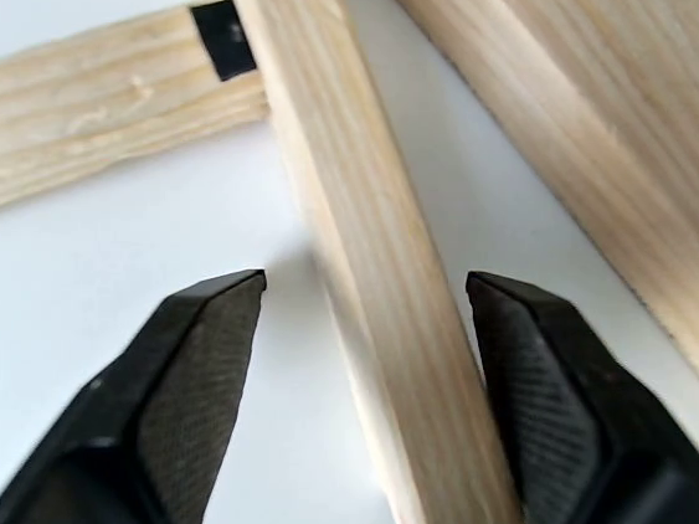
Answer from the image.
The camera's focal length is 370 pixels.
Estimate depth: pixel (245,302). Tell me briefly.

Depth: 0.086 m.

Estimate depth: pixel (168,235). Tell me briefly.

Depth: 0.100 m.

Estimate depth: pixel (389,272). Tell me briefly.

Depth: 0.075 m.

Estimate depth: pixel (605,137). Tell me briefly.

Depth: 0.100 m.

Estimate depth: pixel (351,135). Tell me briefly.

Depth: 0.078 m.

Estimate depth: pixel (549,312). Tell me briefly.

Depth: 0.065 m.

